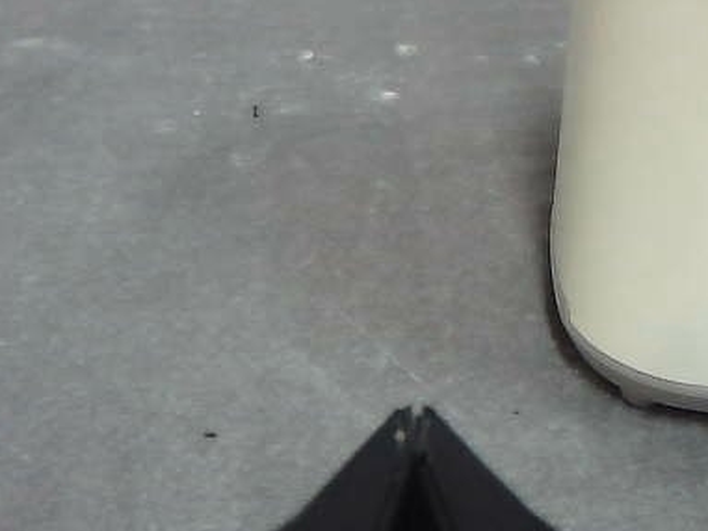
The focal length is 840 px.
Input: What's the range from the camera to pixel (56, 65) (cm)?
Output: About 54.8 cm.
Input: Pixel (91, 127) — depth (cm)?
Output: Close to 47.3 cm.
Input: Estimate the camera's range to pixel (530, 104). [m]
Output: Depth: 0.464 m.
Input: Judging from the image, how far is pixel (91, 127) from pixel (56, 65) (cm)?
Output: 10.1 cm
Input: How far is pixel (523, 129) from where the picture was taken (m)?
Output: Maybe 0.442 m.
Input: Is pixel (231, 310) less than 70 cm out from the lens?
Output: Yes.
